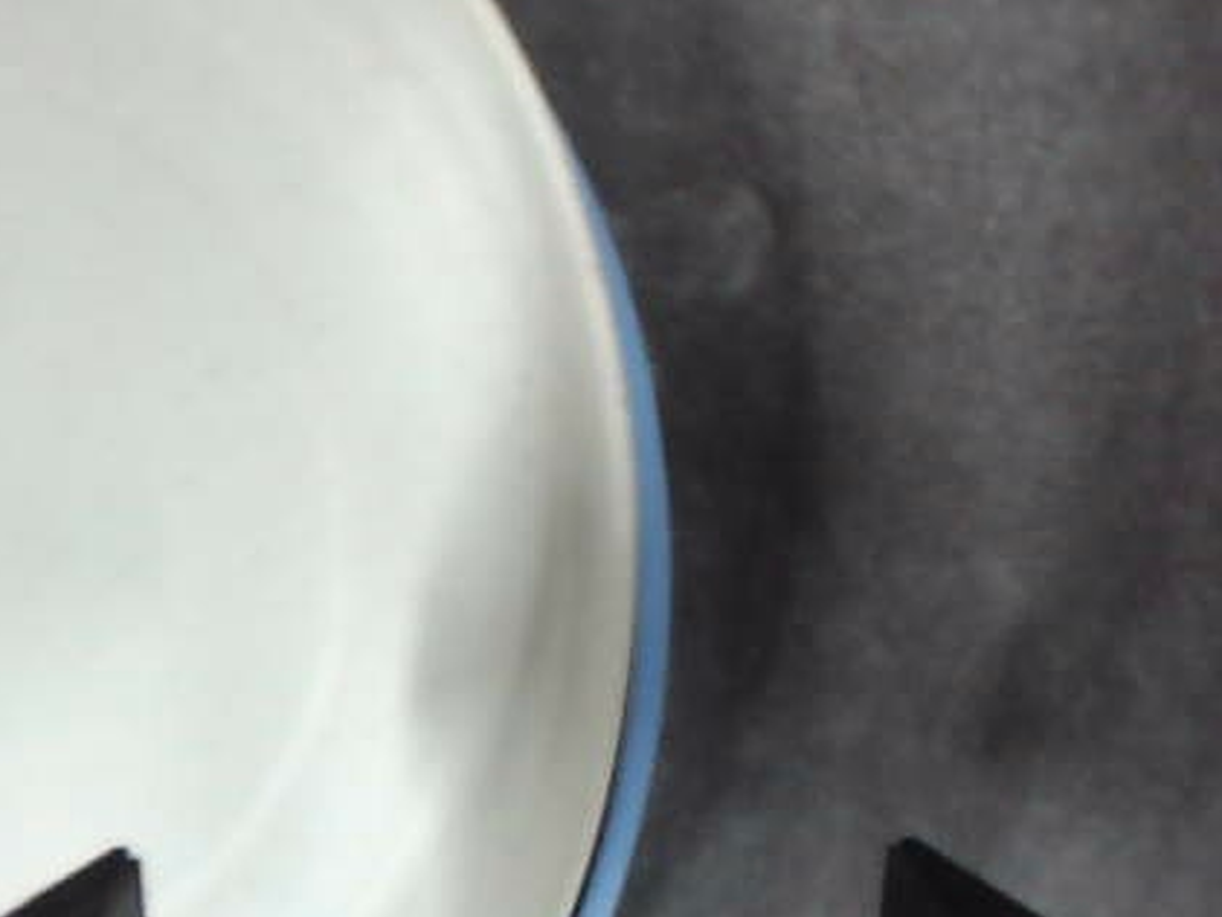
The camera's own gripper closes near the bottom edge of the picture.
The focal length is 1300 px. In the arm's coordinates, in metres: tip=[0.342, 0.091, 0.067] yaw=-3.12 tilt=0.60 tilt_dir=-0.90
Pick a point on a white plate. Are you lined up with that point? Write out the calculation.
White plate: pixel (56, 523)
Where the gripper would land, going straight down: (566, 871)
Error right in the picture ≈ -0.076 m
Error up in the picture ≈ 0.041 m
Picture right, in the arm's axes = (cos(yaw), sin(yaw)) = (cos(-3.12), sin(-3.12)) = (-1.000, -0.022)
Picture up, in the arm's axes = (-sin(yaw), cos(yaw)) = (0.022, -1.000)
Move = error right · picture right + error up · picture up = -0.076 · (-1.000, -0.022) + 0.041 · (0.022, -1.000) = (0.077, -0.039) m
New position = tip + move = (0.342, 0.091) + (0.077, -0.039) = (0.419, 0.052) m
Length of the move = √(0.077² + (-0.039)²) = 0.086 m
Lined up (within 0.02 m)? 0.086 ≥ 0.02, so no
